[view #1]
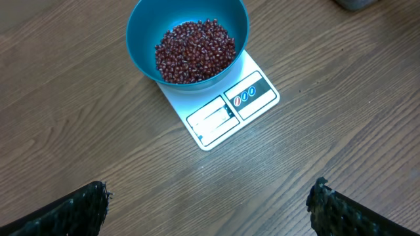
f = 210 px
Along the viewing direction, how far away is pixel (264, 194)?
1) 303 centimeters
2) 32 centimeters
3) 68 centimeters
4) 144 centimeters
2
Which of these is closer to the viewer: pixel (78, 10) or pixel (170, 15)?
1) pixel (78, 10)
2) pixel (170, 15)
2
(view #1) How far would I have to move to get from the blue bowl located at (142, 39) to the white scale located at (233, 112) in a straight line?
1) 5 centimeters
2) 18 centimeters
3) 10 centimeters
2
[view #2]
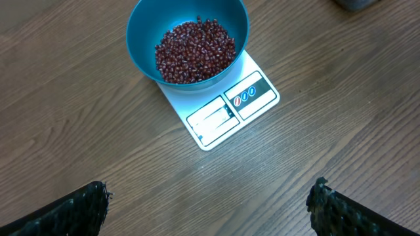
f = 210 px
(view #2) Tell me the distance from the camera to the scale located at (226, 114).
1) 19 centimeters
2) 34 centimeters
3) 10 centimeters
2
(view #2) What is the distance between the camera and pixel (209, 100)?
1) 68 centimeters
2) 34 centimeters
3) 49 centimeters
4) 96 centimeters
2
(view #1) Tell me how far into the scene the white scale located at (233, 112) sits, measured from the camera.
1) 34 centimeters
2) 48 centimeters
1
